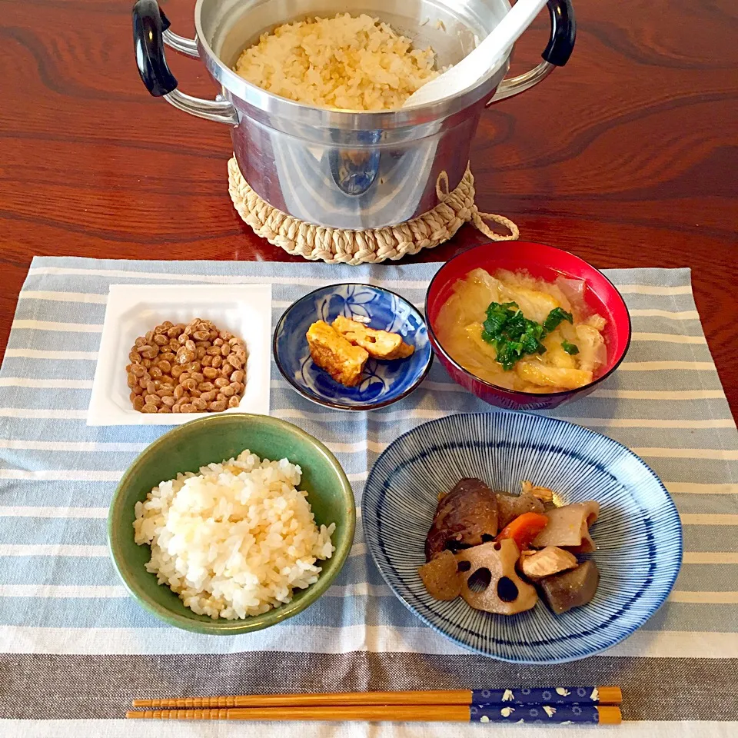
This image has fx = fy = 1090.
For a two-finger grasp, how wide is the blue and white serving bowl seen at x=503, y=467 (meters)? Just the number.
0.163
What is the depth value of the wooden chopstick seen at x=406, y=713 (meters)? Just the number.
0.504
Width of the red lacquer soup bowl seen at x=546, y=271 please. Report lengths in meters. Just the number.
0.118
